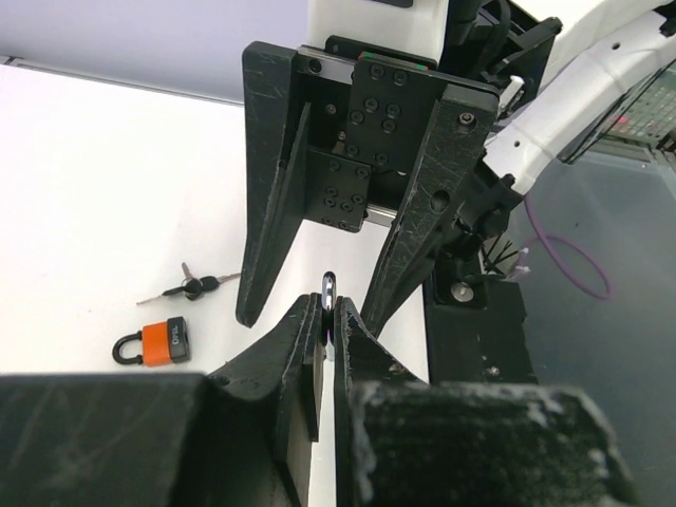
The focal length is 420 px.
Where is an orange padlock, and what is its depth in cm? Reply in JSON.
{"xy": [167, 342], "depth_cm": 41.7}
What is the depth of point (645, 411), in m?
0.499
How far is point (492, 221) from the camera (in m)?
0.478
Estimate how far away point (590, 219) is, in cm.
68.5
